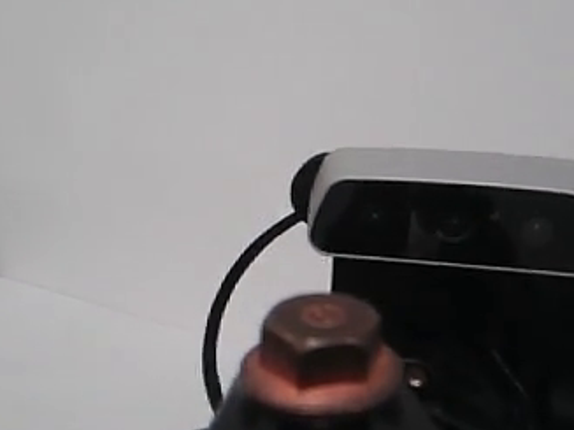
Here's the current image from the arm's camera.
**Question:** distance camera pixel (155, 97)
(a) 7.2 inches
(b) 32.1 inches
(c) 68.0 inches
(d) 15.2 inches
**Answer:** b

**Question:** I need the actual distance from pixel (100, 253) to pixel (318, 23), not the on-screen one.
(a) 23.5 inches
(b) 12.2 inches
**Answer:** b

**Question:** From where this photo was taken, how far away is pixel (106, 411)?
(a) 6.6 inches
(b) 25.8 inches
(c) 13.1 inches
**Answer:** b

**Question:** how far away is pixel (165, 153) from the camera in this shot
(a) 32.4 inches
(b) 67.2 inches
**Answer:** a

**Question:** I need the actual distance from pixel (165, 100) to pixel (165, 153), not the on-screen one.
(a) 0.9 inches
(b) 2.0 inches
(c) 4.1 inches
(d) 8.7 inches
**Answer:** b

